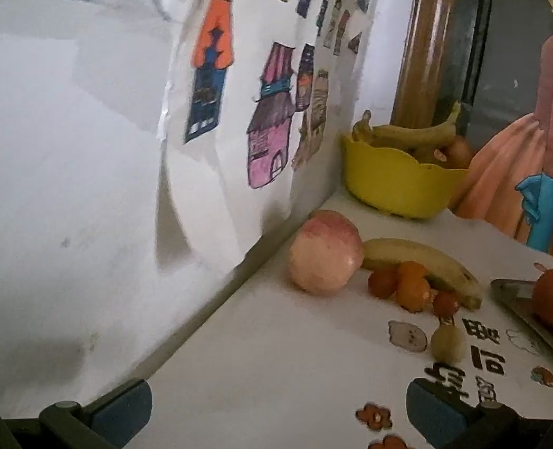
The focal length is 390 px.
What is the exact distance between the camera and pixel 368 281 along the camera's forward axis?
33.7 cm

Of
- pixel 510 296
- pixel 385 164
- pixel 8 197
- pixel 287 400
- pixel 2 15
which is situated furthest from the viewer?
pixel 385 164

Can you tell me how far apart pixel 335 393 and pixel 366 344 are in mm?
61

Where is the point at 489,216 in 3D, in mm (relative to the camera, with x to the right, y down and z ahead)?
(529, -36, 886)

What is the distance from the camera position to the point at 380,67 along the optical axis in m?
0.684

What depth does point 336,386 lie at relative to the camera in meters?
0.217

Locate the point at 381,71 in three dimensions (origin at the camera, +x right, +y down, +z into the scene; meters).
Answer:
(0.193, -0.293, 0.686)

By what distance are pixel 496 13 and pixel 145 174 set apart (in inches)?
37.52

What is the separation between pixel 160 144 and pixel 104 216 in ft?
0.148

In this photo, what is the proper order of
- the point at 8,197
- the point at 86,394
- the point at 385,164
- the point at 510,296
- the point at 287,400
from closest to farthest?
the point at 8,197
the point at 86,394
the point at 287,400
the point at 510,296
the point at 385,164

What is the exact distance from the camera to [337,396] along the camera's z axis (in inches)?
8.24

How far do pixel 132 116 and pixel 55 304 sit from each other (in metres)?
0.082

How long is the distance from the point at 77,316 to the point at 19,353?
0.033 m

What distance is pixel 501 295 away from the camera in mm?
368

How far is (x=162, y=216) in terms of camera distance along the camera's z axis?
19.6 centimetres

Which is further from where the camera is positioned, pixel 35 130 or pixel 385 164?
pixel 385 164

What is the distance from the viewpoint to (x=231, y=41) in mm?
208

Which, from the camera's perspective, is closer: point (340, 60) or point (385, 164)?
point (340, 60)

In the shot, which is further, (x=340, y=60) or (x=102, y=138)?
(x=340, y=60)

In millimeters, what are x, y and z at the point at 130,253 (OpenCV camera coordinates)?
(-69, 12, 177)

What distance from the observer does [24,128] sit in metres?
0.102

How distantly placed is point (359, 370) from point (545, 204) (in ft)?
2.844

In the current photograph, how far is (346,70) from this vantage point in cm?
55.3
